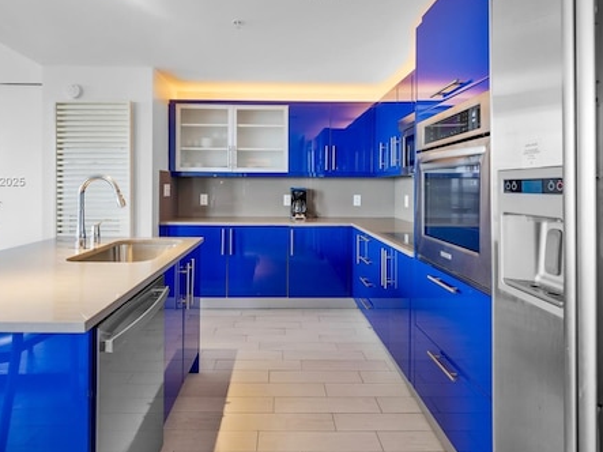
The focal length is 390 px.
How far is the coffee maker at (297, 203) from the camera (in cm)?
437.1
